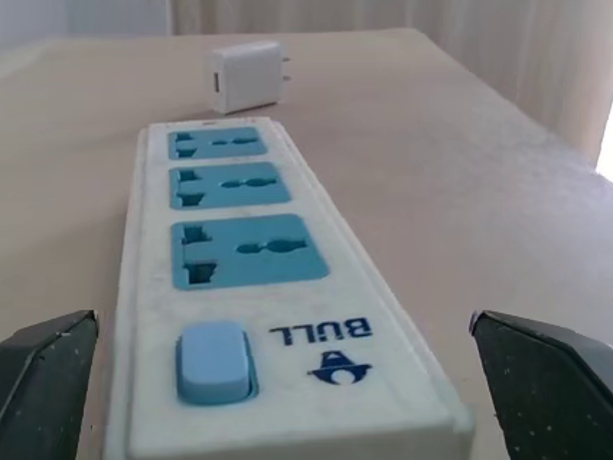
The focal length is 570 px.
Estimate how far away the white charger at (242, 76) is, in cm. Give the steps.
Actual span ≈ 5.0 cm
Edges: (205, 84), (283, 69)
Span in the image = √((283 - 205)² + (84 - 69)²) = 79 px
Distance from the camera = focal length · actual span / span in the image = 570 · 5.0 / 79 = 36.1 cm
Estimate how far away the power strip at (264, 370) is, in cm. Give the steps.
Actual span ≈ 5.7 cm
Edges: (114, 357), (451, 388)
Span in the image = √((451 - 114)² + (388 - 357)²) = 338 px
Distance from the camera = focal length · actual span / span in the image = 570 · 5.7 / 338 = 9.6 cm
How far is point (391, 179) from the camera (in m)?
0.26
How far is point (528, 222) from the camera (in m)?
0.22
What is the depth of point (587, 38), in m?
1.12
